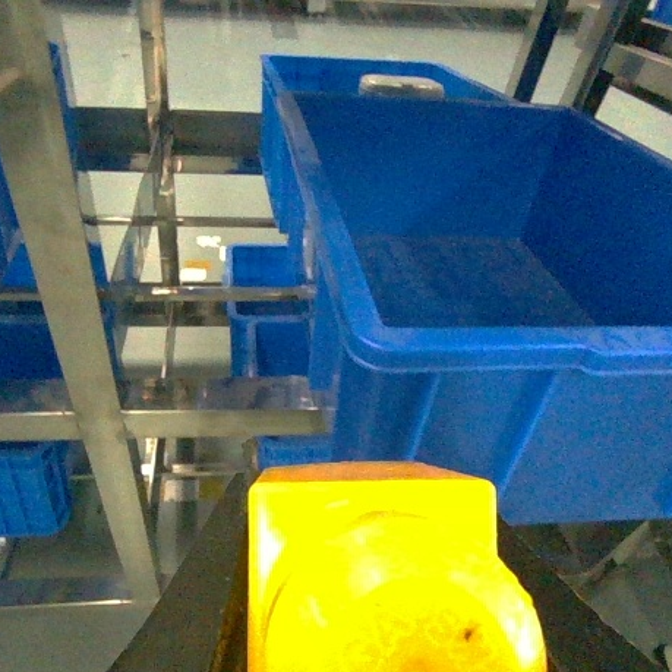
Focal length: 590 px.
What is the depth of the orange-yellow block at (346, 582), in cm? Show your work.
Physical size ≈ 3.0 cm
Endpoints: (248, 582), (520, 582)
Size in pixels = 520 - 248 = 272 px
Distance from the camera = focal length × physical size / size in pixels = 590 × 3.0 / 272 = 6.5 cm
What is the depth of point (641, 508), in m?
0.416
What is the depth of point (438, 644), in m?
0.061
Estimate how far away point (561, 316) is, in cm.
64.2
